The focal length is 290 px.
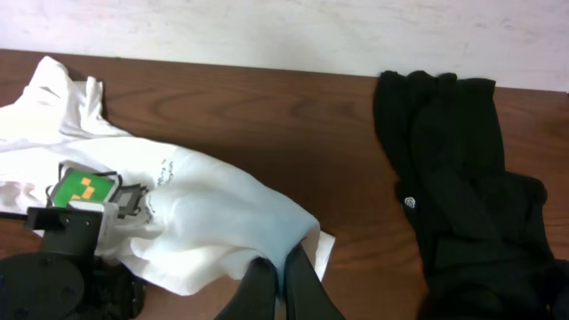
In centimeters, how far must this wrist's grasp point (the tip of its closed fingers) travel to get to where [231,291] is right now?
31.9

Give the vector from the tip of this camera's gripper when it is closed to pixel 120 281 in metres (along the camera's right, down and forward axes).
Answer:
(-0.155, 0.084, 0.181)

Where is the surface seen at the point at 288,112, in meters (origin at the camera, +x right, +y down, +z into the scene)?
(0.012, -0.081, 0.507)

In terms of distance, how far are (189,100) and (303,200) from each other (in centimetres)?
26.2

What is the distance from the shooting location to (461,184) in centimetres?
39.4

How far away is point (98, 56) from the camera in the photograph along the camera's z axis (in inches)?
20.97

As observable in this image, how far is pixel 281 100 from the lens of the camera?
516 millimetres

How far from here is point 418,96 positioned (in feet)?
1.634

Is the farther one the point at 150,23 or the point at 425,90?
the point at 425,90

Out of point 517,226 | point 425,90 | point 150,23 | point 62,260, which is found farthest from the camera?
point 425,90

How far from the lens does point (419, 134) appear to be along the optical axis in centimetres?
44.6

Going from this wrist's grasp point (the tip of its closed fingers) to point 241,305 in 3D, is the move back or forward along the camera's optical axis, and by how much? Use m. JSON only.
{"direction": "back", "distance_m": 0.037}

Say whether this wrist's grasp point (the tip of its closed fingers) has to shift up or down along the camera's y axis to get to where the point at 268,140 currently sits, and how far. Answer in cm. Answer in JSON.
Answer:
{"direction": "up", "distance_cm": 6.6}

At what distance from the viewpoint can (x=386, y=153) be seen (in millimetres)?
483

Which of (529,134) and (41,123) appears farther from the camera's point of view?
(529,134)

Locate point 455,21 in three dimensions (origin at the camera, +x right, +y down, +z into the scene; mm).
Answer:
(270, -213, 444)

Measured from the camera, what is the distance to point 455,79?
1.732ft

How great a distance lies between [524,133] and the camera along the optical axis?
52.1 centimetres

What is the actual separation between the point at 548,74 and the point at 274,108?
516 mm

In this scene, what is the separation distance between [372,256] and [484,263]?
0.139 m

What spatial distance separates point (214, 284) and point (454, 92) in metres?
0.508

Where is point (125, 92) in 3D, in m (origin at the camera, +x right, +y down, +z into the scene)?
(-0.273, -0.117, 0.501)

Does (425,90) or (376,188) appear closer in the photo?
(376,188)

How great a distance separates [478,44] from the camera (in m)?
0.480

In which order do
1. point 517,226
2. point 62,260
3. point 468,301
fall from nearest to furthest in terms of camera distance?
1. point 62,260
2. point 468,301
3. point 517,226

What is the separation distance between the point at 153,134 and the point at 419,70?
19.18 inches

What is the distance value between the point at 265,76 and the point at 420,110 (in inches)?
10.95
